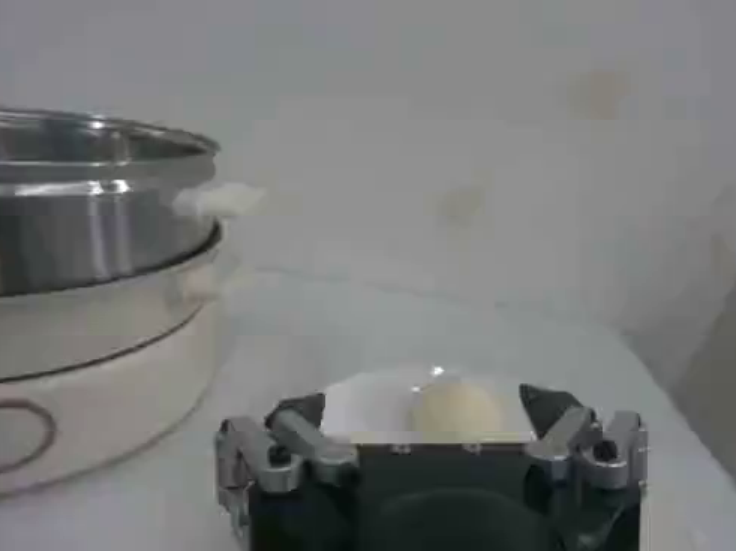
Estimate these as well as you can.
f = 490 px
Let me know the depth of the spot at pixel x=504, y=300.

0.738 m

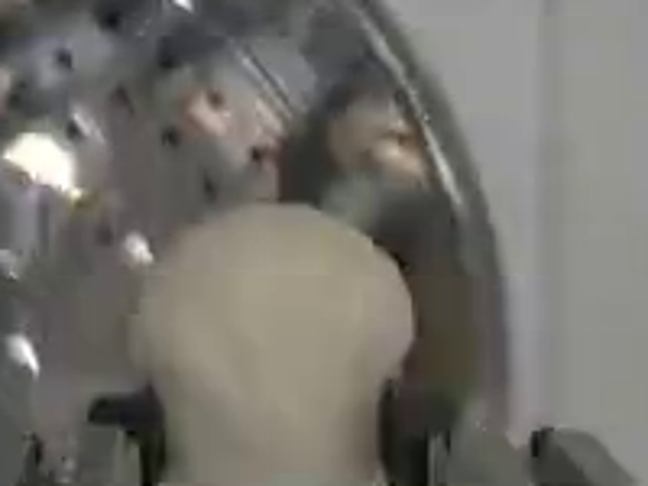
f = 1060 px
Let me know the depth of the spot at pixel x=348, y=451.

0.204 m

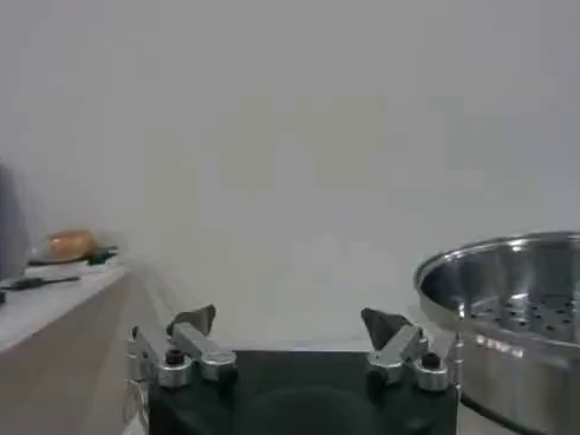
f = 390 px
Let me know the depth of the spot at pixel x=566, y=151.

0.648 m

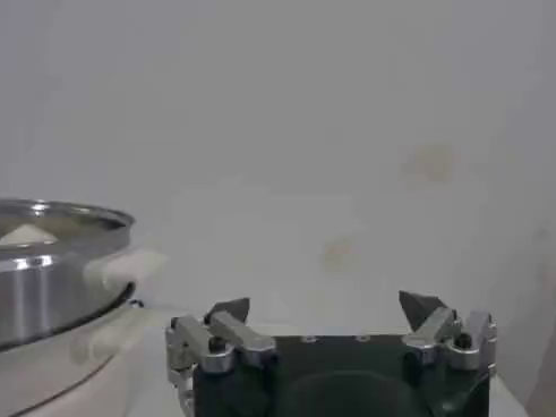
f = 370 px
Let me know the depth of the spot at pixel x=138, y=158.

0.718 m

